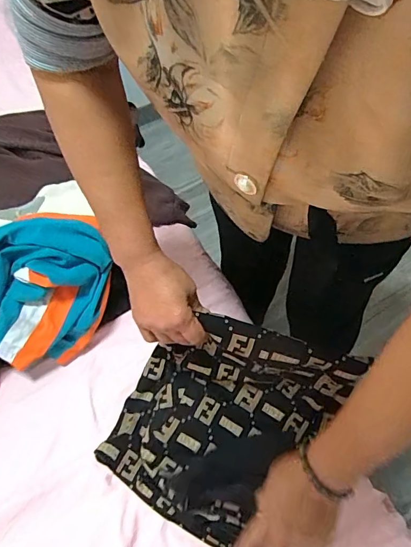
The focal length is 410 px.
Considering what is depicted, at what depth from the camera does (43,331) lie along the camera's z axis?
2.104ft

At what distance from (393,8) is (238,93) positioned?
9.5 cm

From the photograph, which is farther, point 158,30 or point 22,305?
point 22,305

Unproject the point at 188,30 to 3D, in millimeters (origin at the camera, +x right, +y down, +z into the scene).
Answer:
(-10, -144, 238)

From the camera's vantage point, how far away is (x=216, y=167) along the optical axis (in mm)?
317

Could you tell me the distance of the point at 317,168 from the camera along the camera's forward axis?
263 millimetres

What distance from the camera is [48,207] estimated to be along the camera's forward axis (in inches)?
27.60

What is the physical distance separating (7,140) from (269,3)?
88.4cm

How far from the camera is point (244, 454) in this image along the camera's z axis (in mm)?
593

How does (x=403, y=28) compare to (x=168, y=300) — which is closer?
(x=403, y=28)

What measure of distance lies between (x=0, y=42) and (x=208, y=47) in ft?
3.504

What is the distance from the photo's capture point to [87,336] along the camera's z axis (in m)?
0.675

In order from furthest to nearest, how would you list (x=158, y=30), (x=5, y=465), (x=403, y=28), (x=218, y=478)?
(x=5, y=465)
(x=218, y=478)
(x=158, y=30)
(x=403, y=28)

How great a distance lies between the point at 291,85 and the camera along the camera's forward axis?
0.215 meters

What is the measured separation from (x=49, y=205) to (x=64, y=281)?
0.151m

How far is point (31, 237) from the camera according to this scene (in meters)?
0.593

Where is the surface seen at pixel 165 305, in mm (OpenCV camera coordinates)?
(-44, 35, 470)

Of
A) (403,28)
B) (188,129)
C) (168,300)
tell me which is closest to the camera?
(403,28)

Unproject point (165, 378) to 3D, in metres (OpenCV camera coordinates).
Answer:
(-0.060, 0.158, 0.646)

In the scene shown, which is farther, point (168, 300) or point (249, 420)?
point (249, 420)

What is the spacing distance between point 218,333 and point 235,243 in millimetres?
502

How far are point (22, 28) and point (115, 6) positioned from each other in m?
0.139

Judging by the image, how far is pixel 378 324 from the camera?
1.275m
